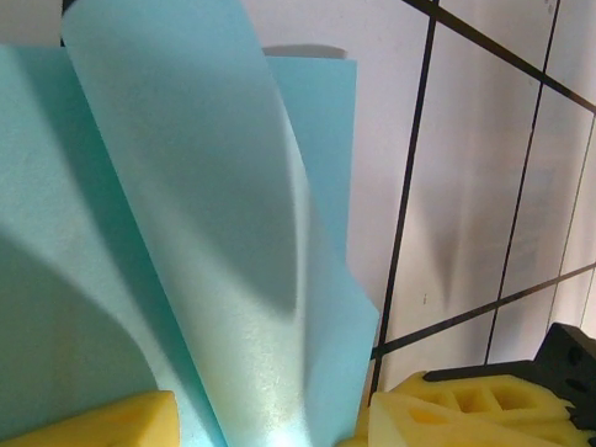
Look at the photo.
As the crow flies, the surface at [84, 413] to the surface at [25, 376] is 12 millimetres.
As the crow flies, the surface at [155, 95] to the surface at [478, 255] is 159 millimetres.
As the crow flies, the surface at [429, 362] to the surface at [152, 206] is 141 millimetres.
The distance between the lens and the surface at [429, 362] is 183 millimetres.
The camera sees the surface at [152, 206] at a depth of 75 millimetres.
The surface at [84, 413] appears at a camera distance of 77 millimetres.
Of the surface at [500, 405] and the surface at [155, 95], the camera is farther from the surface at [500, 405].
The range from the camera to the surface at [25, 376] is 70 millimetres.
